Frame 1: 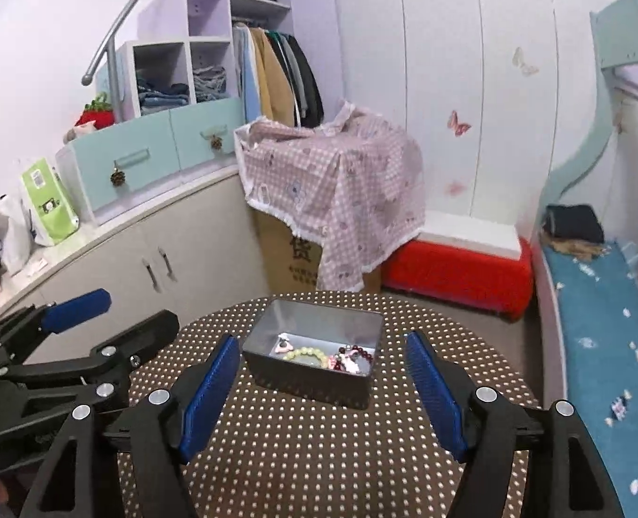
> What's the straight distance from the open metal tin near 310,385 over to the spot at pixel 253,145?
about 101.6 cm
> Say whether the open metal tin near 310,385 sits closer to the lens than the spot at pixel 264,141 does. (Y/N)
Y
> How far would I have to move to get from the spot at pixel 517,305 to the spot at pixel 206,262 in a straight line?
about 141.6 cm
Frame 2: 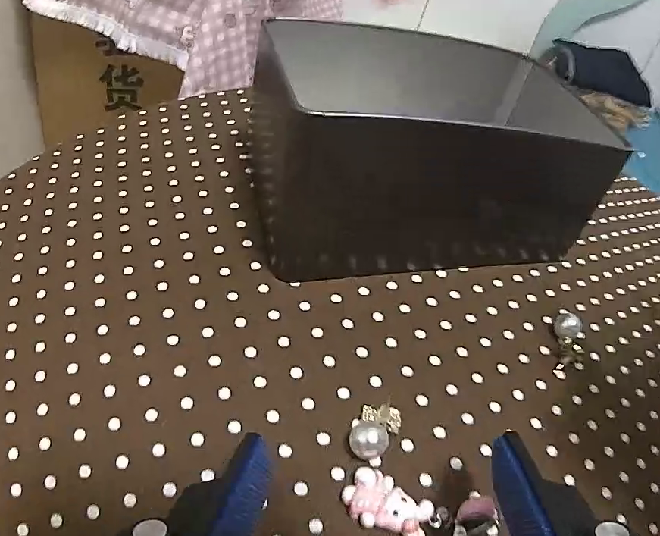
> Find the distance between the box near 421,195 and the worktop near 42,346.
about 13.9 cm
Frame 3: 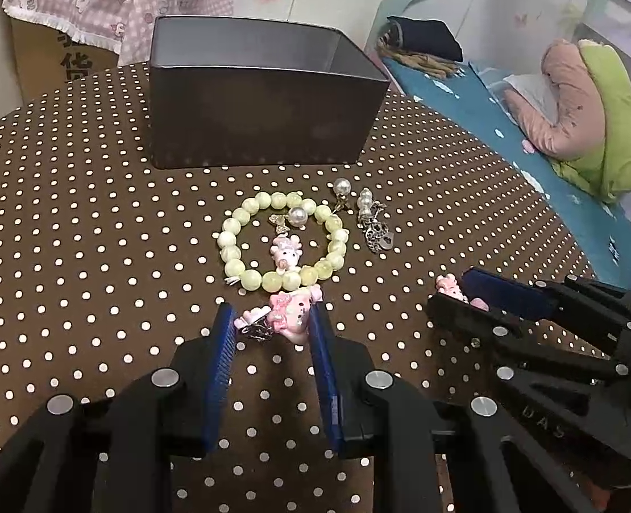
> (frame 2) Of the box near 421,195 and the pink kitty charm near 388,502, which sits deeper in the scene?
the box
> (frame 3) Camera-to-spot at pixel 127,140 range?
about 20.2 cm
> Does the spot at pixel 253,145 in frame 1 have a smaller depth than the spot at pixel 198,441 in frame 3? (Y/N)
N
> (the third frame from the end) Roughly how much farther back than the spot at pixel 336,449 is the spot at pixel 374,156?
about 77.2 cm
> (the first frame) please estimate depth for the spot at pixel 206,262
about 105.0 cm
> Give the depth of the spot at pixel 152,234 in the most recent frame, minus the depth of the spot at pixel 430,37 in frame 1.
-89.9 cm
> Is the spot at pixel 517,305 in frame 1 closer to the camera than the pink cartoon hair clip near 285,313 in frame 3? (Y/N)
N
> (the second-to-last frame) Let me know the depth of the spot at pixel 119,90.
about 82.2 cm
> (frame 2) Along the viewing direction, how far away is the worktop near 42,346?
about 13.8 cm
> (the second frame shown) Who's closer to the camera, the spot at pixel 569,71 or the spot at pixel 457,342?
the spot at pixel 457,342
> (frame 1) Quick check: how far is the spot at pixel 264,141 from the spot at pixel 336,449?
about 109.2 cm
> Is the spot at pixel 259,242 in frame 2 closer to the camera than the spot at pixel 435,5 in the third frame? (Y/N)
Y
